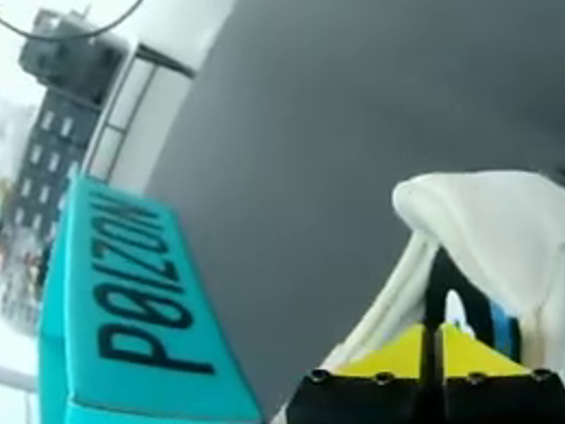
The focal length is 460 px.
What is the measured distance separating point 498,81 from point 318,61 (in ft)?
0.745

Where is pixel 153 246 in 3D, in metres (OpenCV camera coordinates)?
(-0.159, 0.044, 0.541)

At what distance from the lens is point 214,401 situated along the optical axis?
1.146ft

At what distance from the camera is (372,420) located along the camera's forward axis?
0.263 ft

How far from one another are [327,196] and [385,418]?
0.281 meters

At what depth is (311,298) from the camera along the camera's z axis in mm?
338

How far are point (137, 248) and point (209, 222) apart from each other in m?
0.093

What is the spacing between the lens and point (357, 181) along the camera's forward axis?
329mm

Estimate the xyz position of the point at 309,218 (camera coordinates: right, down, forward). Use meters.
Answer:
(0.022, 0.005, 0.369)

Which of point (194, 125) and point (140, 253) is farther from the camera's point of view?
point (194, 125)

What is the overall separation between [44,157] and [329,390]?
2.816 metres

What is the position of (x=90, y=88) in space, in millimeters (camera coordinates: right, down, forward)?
(-1139, -635, 2401)

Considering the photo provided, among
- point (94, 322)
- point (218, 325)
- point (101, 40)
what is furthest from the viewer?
point (101, 40)

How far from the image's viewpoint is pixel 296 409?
0.086 metres

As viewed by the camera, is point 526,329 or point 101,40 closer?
point 526,329

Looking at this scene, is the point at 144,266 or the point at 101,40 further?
the point at 101,40

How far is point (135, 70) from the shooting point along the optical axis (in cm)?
284.5

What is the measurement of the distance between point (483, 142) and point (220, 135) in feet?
1.345

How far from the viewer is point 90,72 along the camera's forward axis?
2.362 meters

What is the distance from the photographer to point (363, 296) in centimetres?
29.2

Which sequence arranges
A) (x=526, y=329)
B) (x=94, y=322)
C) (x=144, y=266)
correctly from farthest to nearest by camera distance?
(x=144, y=266)
(x=94, y=322)
(x=526, y=329)

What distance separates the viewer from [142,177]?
3.201 metres
